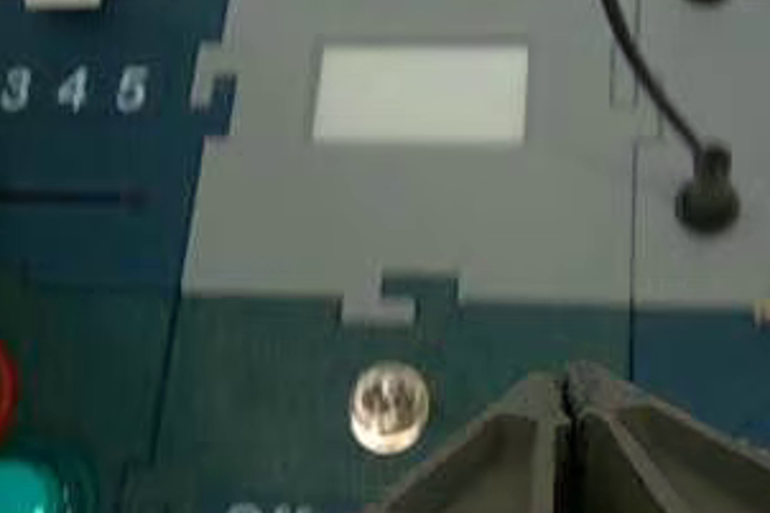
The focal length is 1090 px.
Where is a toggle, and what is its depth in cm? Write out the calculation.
Pixel: (388, 412)
Opposite edges: (390, 361), (390, 455)
Size in the image = 455 - 361 = 94 px
True size ≈ 1.9 cm
Depth = focal length · true size / size in the image = 1090 · 1.9 / 94 = 22.0 cm
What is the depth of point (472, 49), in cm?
25.2
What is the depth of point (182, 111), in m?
0.254
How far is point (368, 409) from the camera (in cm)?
22.3
